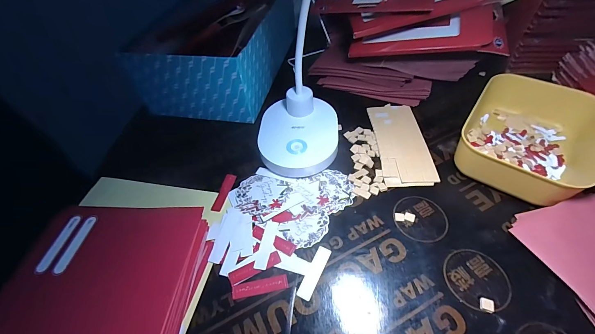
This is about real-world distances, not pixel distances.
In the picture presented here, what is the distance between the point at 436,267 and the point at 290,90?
31.1cm

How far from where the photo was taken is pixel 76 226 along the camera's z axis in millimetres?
313

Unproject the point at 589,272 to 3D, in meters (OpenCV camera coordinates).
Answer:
(0.286, 0.104, 0.268)

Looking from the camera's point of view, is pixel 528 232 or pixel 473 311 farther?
pixel 528 232

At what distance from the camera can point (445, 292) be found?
0.922 feet

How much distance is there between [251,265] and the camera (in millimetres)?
312

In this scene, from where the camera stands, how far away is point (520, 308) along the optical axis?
0.873ft

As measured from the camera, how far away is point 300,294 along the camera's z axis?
0.29 metres

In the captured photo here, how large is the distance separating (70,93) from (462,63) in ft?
1.97

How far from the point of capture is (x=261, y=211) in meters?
0.35

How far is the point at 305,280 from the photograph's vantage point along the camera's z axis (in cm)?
29.7

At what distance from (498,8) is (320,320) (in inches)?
22.00

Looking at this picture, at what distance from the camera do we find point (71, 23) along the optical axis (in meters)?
0.38

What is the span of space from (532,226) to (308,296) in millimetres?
264

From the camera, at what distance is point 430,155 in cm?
39.3

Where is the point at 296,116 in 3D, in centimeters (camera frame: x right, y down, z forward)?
(-0.2, -8.0, 43.1)

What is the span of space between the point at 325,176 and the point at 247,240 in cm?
13.7

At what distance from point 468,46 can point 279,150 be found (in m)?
0.32

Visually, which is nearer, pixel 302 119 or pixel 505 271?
pixel 505 271

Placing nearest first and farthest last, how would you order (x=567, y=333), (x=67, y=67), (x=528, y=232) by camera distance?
(x=567, y=333) < (x=528, y=232) < (x=67, y=67)

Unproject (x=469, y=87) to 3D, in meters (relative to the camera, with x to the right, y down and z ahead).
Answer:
(0.315, -0.145, 0.501)

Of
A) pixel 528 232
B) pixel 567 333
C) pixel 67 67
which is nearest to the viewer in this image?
pixel 567 333

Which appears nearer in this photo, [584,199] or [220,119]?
[584,199]
